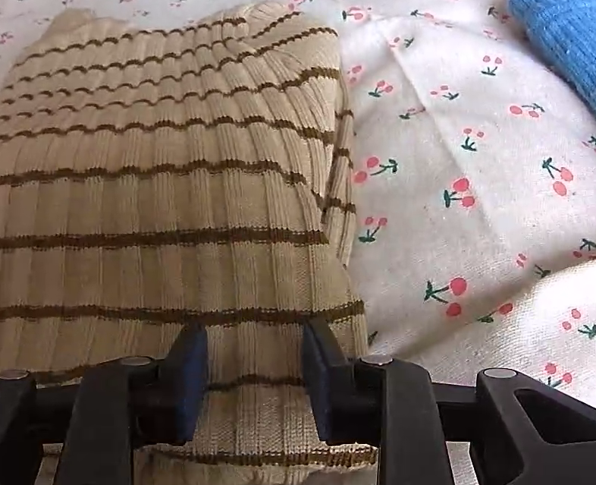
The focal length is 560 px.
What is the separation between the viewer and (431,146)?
0.228 m

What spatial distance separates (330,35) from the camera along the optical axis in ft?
0.872

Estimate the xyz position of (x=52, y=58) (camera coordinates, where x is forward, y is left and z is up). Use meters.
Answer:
(0.286, 0.138, 0.103)

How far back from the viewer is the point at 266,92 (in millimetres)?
224

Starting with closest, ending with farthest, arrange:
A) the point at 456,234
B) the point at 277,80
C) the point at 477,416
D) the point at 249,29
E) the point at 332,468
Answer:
the point at 477,416, the point at 332,468, the point at 456,234, the point at 277,80, the point at 249,29

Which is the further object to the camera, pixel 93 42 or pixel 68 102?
pixel 93 42

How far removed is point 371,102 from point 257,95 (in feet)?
0.200

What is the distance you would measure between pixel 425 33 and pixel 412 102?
5.2cm

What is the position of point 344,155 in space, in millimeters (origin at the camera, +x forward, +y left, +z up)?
(223, -19, 34)

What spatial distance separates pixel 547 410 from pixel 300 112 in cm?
16.1

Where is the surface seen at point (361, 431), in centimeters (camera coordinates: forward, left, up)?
(9.2, -1.1, -3.2)

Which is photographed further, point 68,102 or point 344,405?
point 68,102

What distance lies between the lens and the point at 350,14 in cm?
29.8

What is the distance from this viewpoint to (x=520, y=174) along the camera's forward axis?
211 millimetres

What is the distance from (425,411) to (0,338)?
0.141m

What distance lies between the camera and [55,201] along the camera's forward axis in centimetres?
18.6

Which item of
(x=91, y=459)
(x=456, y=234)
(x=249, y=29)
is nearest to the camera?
(x=91, y=459)

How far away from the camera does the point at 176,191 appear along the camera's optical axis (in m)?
0.183

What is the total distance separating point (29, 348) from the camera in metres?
0.160

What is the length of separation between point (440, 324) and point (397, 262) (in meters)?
0.030

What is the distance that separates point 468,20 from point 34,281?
0.272 meters

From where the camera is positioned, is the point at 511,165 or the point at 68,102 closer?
the point at 511,165

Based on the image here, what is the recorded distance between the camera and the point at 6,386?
0.262 ft
